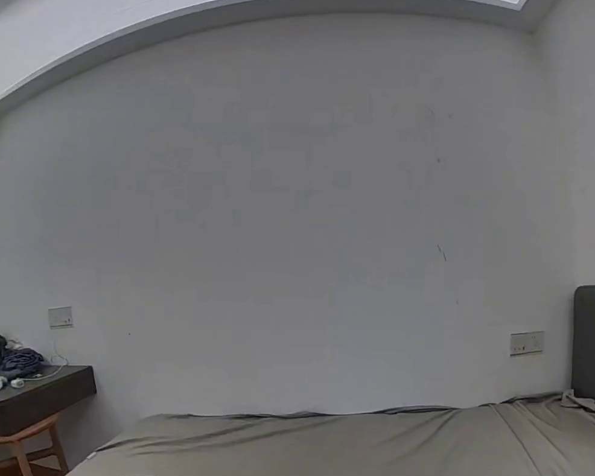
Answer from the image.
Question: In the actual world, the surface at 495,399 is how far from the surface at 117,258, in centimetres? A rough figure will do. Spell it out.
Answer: One hundred eighty centimetres.

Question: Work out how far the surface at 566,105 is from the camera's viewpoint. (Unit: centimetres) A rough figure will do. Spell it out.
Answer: One hundred twenty-six centimetres.

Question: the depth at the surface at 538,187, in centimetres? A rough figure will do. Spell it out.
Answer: One hundred twenty-nine centimetres.

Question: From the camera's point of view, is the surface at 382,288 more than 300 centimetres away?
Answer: No.

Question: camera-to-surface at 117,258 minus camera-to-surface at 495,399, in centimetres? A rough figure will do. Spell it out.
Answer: Twenty-eight centimetres.

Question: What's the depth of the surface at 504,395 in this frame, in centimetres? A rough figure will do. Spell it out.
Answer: One hundred eighteen centimetres.

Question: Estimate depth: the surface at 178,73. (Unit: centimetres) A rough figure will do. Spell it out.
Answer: One hundred fifty-seven centimetres.

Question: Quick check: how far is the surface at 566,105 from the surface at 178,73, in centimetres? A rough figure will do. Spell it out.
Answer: One hundred eighty-four centimetres.

